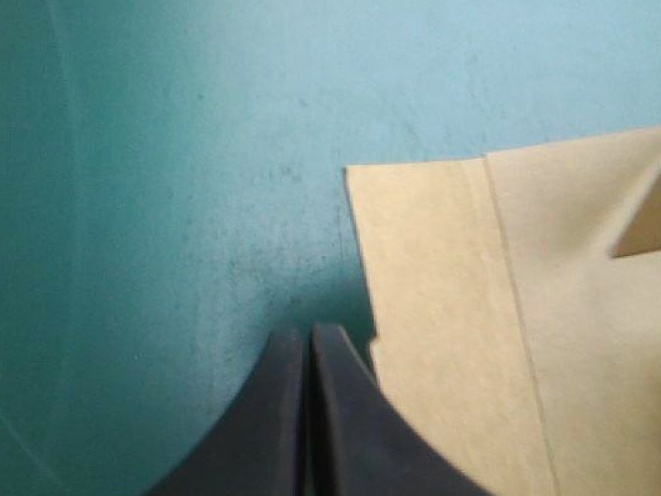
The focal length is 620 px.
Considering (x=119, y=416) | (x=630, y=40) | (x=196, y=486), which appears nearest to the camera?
(x=196, y=486)

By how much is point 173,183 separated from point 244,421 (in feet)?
0.965

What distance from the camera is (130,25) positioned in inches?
14.74

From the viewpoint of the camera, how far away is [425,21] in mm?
427

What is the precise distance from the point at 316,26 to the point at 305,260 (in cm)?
16.0

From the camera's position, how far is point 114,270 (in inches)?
13.45

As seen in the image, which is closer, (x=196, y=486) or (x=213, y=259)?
(x=196, y=486)

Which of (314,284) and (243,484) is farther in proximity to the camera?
(314,284)

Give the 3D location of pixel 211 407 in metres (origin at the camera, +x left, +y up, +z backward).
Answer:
(0.065, -0.087, -0.340)

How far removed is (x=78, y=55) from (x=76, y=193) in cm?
8.7

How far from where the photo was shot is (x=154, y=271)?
1.138 feet

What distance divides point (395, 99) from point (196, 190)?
146 millimetres

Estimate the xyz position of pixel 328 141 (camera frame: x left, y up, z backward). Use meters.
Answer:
(0.002, 0.068, -0.390)

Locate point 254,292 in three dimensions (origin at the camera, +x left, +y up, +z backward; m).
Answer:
(0.044, -0.026, -0.359)

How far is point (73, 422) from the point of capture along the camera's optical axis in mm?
322

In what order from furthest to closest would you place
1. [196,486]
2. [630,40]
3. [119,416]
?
[630,40], [119,416], [196,486]

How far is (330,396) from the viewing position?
9.1cm

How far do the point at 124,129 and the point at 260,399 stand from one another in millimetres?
307

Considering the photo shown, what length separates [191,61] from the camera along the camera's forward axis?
37.9 centimetres

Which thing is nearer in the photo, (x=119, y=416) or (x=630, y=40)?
(x=119, y=416)

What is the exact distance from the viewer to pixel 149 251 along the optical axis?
34.8 cm

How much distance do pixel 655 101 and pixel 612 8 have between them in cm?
7.9

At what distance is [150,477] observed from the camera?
32.5cm
